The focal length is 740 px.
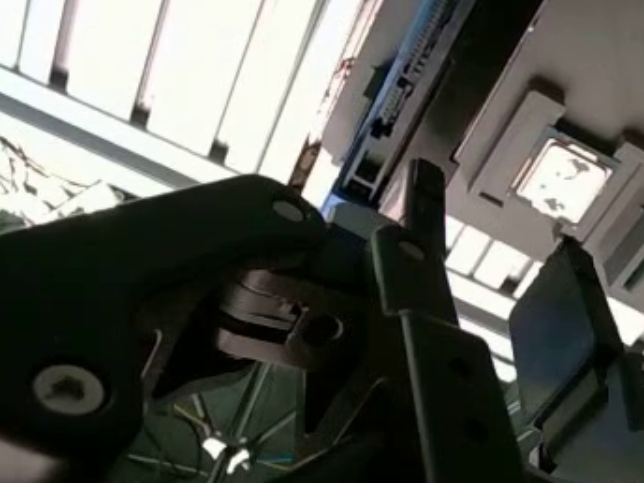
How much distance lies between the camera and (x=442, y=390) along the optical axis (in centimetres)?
8.4

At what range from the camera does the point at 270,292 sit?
0.356ft

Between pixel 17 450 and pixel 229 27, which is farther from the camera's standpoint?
pixel 229 27

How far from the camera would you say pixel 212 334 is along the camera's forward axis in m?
0.116

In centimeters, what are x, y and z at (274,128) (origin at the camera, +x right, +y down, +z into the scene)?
(-2.1, -5.3, 36.3)

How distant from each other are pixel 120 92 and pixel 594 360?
0.976 ft

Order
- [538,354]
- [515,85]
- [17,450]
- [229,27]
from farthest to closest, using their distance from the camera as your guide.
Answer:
[229,27] → [515,85] → [538,354] → [17,450]

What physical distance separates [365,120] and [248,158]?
0.179 m

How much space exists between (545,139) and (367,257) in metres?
0.225

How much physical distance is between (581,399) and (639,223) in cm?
23.3

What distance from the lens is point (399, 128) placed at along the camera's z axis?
0.184 meters

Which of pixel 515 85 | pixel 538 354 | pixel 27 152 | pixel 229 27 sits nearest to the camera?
pixel 538 354

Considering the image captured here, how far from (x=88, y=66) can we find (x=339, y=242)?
0.280 m

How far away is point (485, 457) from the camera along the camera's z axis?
7.7 centimetres

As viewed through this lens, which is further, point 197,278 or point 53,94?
point 53,94

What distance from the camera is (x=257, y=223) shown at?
107 millimetres

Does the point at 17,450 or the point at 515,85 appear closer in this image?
the point at 17,450

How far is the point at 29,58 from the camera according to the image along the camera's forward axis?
0.369 m

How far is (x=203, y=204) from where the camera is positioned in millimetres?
106

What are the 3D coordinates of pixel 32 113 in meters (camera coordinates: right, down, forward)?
(-0.138, -0.061, 0.384)

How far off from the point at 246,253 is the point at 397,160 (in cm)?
9.2

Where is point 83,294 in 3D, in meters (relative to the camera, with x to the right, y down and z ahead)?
(-0.025, 0.006, 0.083)

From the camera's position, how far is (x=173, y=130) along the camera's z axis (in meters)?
0.372
